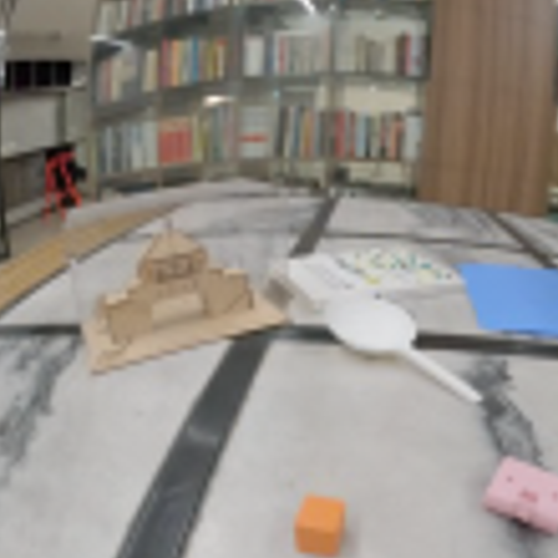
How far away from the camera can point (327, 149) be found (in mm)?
2261

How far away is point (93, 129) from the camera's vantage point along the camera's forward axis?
8.138 feet

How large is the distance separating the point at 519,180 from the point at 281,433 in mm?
2209

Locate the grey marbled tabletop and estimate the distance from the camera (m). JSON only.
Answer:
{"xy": [17, 509], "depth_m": 0.298}

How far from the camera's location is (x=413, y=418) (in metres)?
0.394

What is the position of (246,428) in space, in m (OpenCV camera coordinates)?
(-0.033, 0.137, 0.397)

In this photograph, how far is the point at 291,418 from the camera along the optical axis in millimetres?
407

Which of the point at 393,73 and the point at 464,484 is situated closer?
the point at 464,484

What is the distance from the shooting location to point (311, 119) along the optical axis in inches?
87.59

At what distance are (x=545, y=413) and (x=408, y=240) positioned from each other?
28.35 inches

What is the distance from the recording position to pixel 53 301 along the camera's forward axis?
79.6cm

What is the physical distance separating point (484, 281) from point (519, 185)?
1.684 m

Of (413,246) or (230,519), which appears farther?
(413,246)

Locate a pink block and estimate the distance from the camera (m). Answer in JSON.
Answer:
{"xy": [530, 494], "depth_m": 0.259}

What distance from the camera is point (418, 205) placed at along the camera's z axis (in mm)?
1580

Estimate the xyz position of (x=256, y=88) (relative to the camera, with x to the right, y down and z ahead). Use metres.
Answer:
(-0.163, -1.074, 2.309)

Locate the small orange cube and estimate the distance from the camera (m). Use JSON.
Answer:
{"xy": [322, 525], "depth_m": 0.247}

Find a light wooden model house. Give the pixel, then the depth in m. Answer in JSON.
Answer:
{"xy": [169, 296], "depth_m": 0.572}

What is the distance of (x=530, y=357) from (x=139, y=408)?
0.478 meters

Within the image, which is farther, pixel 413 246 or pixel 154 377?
pixel 413 246

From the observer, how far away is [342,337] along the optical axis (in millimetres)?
522
